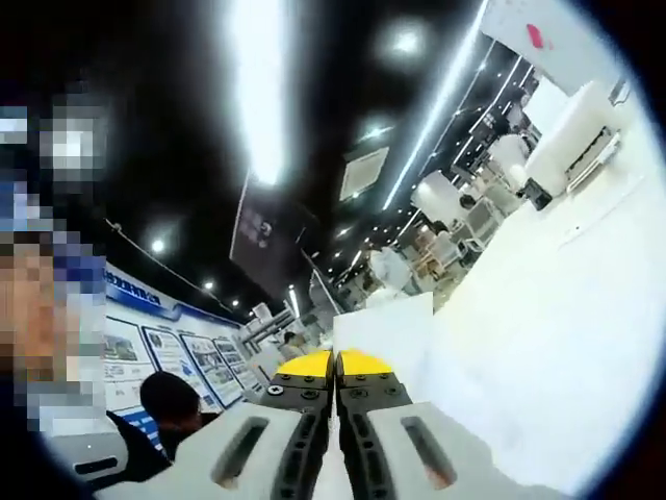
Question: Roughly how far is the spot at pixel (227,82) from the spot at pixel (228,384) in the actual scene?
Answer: 11.4 feet

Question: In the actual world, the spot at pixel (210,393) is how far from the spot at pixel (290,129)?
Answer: 10.2 feet

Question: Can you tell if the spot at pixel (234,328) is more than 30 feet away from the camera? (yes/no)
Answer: No

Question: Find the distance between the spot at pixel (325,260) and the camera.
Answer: 17.2 feet

